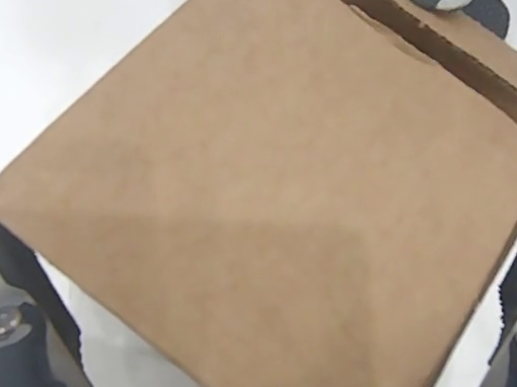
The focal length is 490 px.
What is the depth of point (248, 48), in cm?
10.3
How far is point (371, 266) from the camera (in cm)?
9.5
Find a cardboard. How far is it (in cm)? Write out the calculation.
Location: (300, 183)
Endpoints: (141, 43), (474, 306)
Apparent size = sqrt((474 - 141)^2 + (306 - 43)^2) = 424 px
Real size: about 8.7 cm
Distance = focal length * real size / apparent size = 490 * 8.7 / 424 = 10.1 cm
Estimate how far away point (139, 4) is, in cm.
19.2
